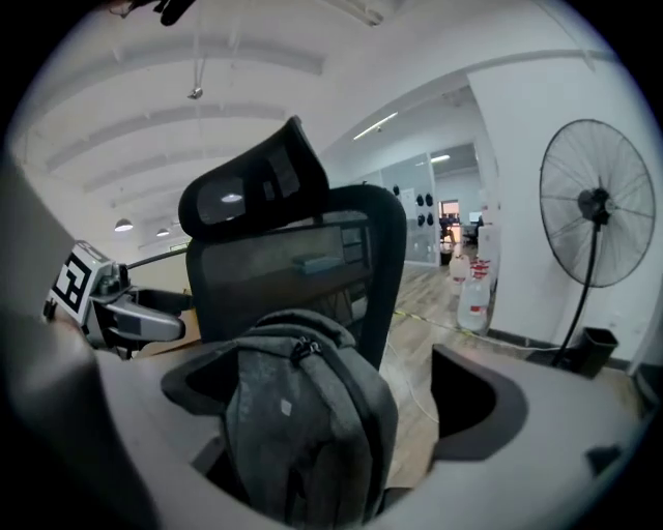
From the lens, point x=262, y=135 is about 300.2 cm away.
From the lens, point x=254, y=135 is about 291.9 cm away.
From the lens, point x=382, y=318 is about 20.1 cm away.
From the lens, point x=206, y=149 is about 275.3 cm away.
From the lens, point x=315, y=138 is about 210.3 cm away.
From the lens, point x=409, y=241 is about 337.9 cm away.
